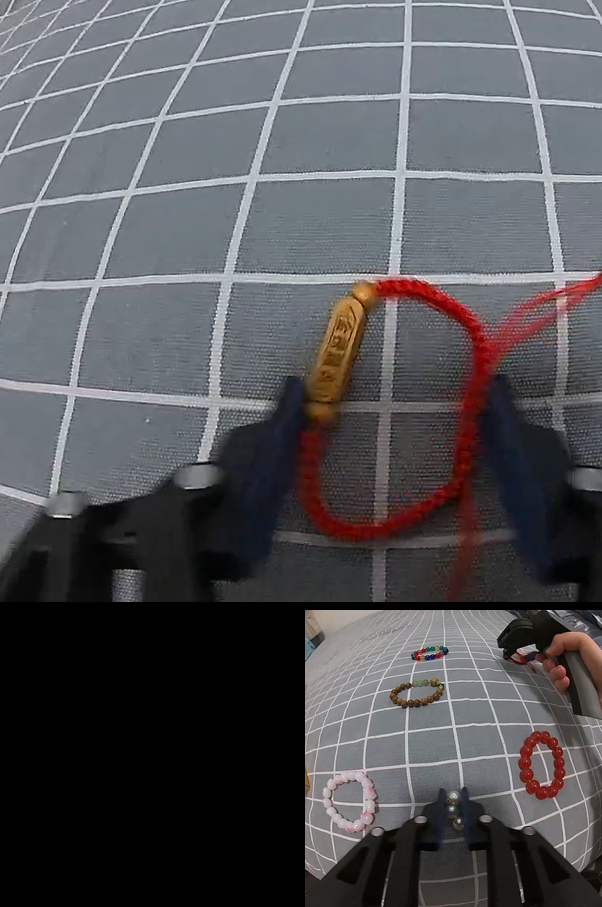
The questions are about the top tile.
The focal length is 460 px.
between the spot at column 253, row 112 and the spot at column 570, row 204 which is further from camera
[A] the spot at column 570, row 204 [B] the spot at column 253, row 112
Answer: [B] the spot at column 253, row 112
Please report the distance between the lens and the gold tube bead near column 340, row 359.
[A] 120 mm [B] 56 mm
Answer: [A] 120 mm
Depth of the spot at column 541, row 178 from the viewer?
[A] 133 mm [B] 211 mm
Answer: [A] 133 mm
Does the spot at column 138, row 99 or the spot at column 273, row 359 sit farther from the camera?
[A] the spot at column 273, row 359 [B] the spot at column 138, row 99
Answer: [B] the spot at column 138, row 99
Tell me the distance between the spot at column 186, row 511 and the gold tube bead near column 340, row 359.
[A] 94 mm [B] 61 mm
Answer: [B] 61 mm
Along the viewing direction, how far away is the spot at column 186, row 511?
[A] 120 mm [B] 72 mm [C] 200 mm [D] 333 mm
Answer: [B] 72 mm
